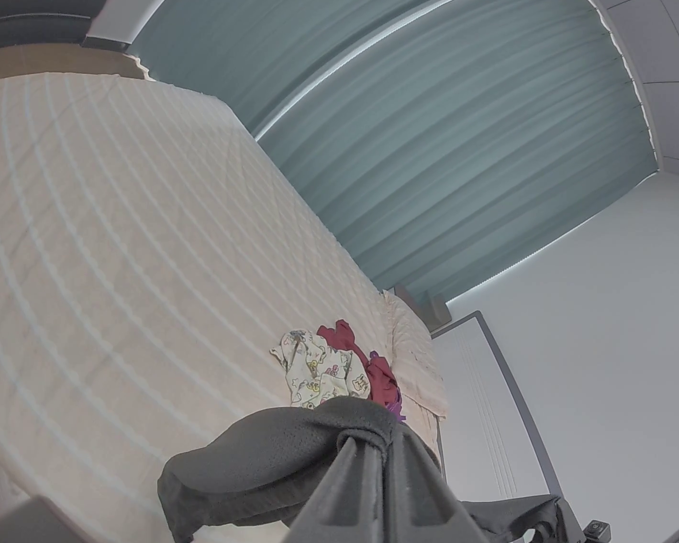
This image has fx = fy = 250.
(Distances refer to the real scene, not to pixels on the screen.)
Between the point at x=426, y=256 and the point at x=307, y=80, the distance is 1.40 m.
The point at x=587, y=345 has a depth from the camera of 0.75 m.
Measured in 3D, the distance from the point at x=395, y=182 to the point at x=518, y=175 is 0.84 m.
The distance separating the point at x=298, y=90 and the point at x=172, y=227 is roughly 1.28 m.
